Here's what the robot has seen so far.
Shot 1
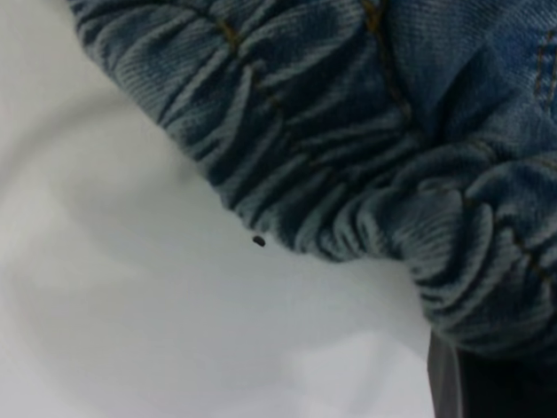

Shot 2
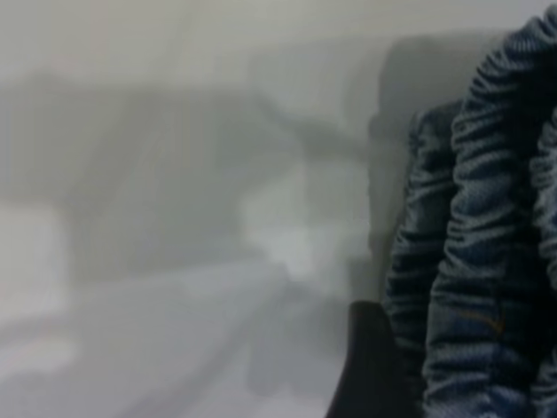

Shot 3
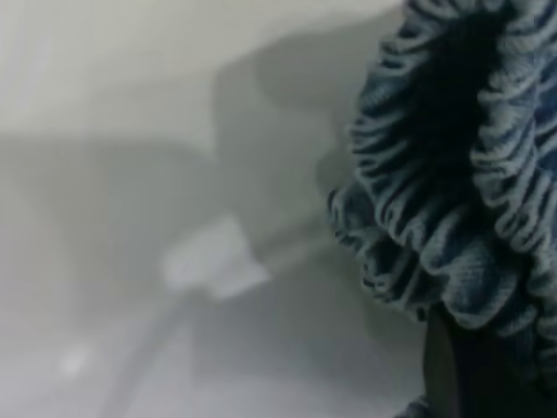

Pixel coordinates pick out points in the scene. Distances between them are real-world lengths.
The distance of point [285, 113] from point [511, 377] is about 3.5 inches.
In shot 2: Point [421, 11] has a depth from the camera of 7.2 inches.
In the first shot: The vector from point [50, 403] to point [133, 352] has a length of 1.0 inches.
